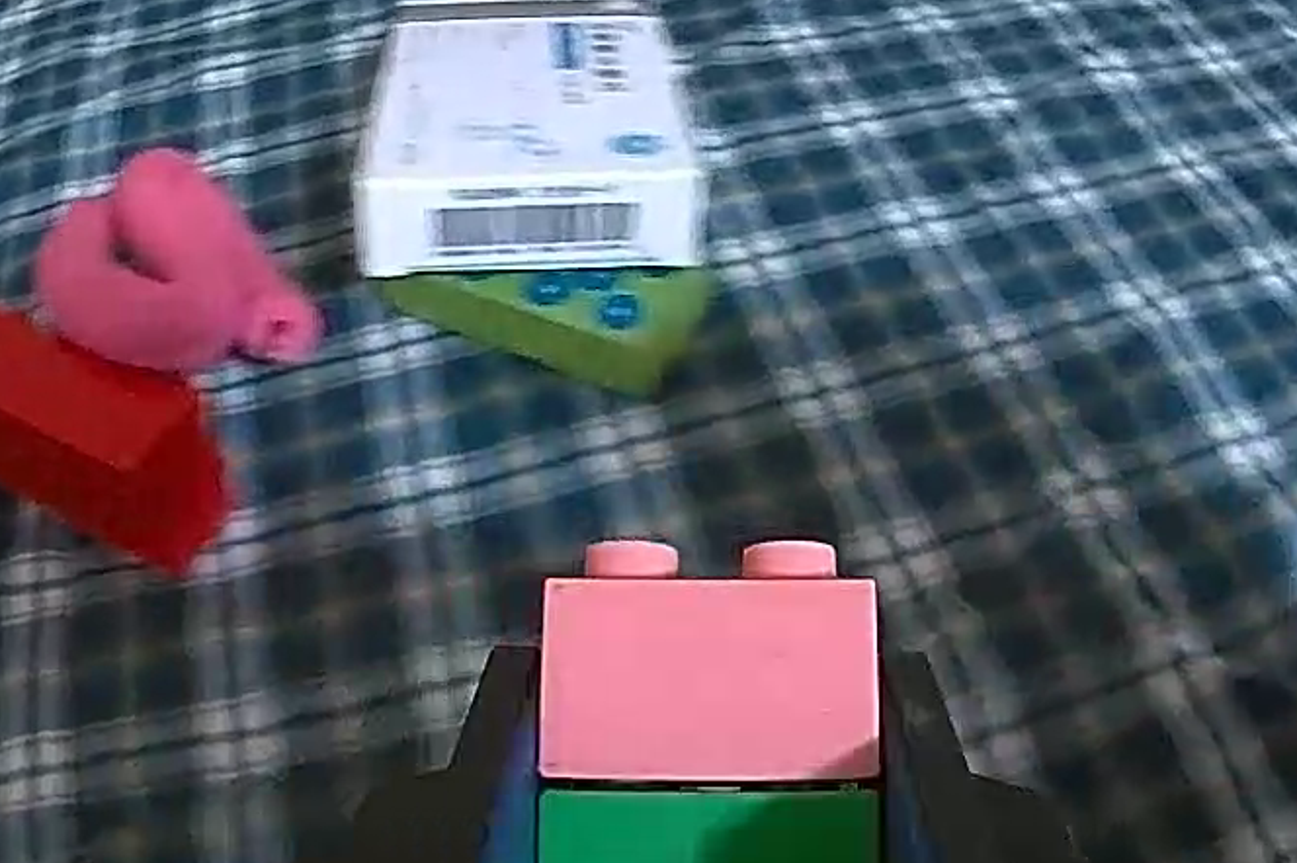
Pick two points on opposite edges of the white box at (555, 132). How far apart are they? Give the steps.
Real span ~ 6.3 cm
Edges: (363, 140), (687, 127)
Span in the image = sqrt((687 - 363)**2 + (140 - 127)**2) = 324 px
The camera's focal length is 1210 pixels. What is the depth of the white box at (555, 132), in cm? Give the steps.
Depth = focal length * real span / span in the image = 1210 * 6.3 / 324 = 23.5 cm
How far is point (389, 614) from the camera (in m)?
0.20
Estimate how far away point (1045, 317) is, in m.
0.24
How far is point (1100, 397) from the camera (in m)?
0.23
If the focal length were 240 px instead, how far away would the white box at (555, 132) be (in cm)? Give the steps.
Depth = focal length * real span / span in the image = 240 * 6.3 / 324 = 4.7 cm
